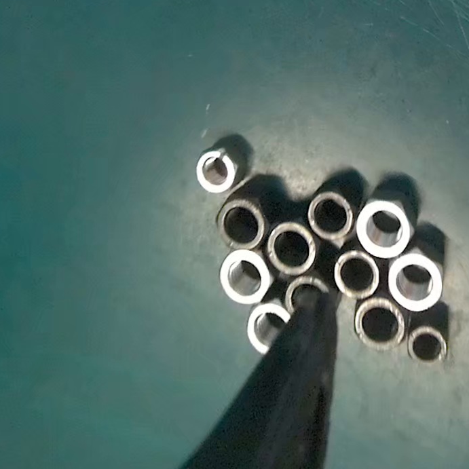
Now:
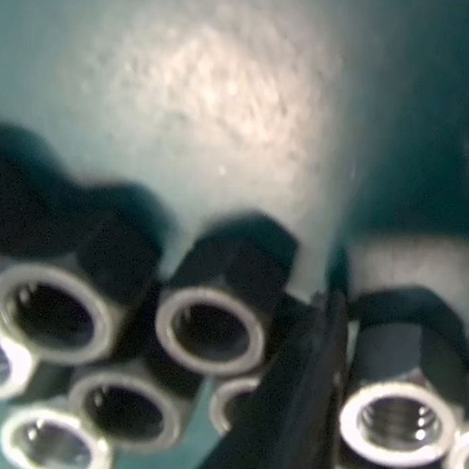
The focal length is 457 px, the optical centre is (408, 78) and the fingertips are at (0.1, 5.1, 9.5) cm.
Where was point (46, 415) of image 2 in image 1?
[270, 307]
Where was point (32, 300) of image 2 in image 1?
[283, 240]
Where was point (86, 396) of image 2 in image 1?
[292, 291]
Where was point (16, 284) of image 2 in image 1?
[279, 234]
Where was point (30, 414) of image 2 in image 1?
[263, 308]
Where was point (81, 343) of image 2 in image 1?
[302, 261]
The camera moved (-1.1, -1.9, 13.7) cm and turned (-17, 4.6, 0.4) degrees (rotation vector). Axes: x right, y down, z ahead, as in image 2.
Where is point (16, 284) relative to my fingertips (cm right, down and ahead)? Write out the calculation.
Match in image 1: (279, 234)
Lens distortion: small
Corrected for the turn = (279, 234) rotated by (17, -4.6, -0.4) degrees = (247, 96)
Shift in x = 247 − 16 = 231 px
Pixels from centre = 247 − 408 = -161 px
Depth = (focal length × move right − pixels from centre × move ahead) / shift = (457 × (-1.1) − (-161) × 13.7) / 231 = (-502.7 − (-2205.7)) / 231 = 1703 / 231 = 7.4 cm
Right of the camera ≈ -6.4 cm
Down from the camera ≈ 3.1 cm
From the fingertips = (right, down, depth) − fingertips = (-6.4, 3.1, 7.4) − (0.1, 5.1, 9.5) = (-6.5, -2.0, -2.1) cm
Between the fingers? no
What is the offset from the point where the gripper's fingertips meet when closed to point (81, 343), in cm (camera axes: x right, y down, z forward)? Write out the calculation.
Match in image 1: (302, 261)
Lens distortion: small, but non-square pixels can throw off triangulation
Estimated depth ≈ 8.4 cm
Right of the camera ≈ -6.0 cm
Down from the camera ≈ 4.6 cm
From the fingertips = (right, down, depth) − fingertips = (-6.0, 4.6, 8.4) − (0.1, 5.1, 9.5) = (-6.1, -0.5, -1.1) cm
Between the fingers? no
